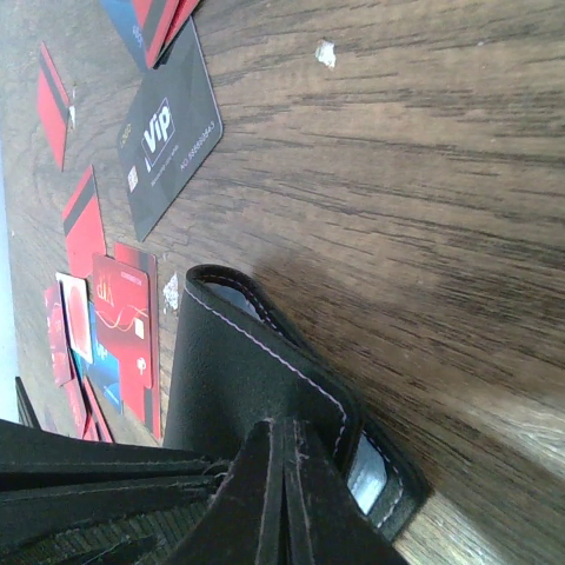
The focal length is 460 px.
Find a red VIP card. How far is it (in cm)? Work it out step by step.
Location: (82, 223)
Endpoints: (77, 187), (90, 273)
Apparent size = √((90 - 77)² + (273 - 187)²) = 87 px
Real size ≈ 5.5 cm
Depth = focal length × real size / apparent size = 460 × 5.5 / 87 = 29.1 cm
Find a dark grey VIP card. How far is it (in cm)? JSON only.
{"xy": [172, 130], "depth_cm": 16.7}
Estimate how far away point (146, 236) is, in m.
0.198
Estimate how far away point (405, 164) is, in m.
0.088
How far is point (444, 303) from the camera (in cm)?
8.4
